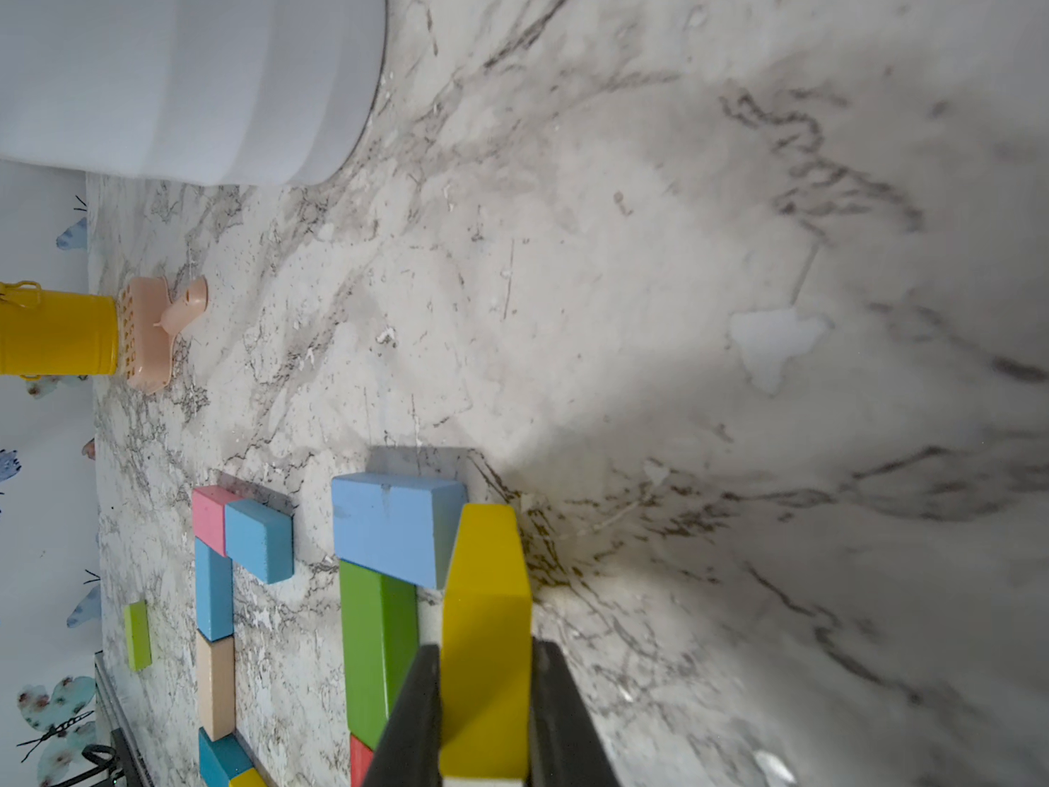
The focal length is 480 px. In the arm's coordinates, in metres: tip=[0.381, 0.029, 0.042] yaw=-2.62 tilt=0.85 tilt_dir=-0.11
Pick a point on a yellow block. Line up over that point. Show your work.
Yellow block: at (485, 628)
Where the gripper would land: (577, 613)
Error right in the picture ≈ 0.008 m, ignoring height (the point only appears left of the landing spot because of the viewpoint)
Error up in the picture ≈ 0.014 m, ignoring height (the point only appears below the landing spot because of the viewpoint)
Picture right, in the arm's axes = (cos(yaw), sin(yaw)) = (cos(-2.62), sin(-2.62)) = (-0.867, -0.498)
Picture up, in the arm's axes = (-sin(yaw), cos(yaw)) = (0.498, -0.867)
Move = error right × picture right + error up × picture up = 0.008 × (-0.867, -0.498) + 0.014 × (0.498, -0.867) = (0.000, -0.016) m
Goal = tip + move = (0.381, 0.029) + (0.000, -0.016) = (0.381, 0.013) m
Length of the move = √(0.000² + (-0.016)²) = 0.016 m
Lined up already (within 0.02 m)? 0.016 < 0.02, so yes
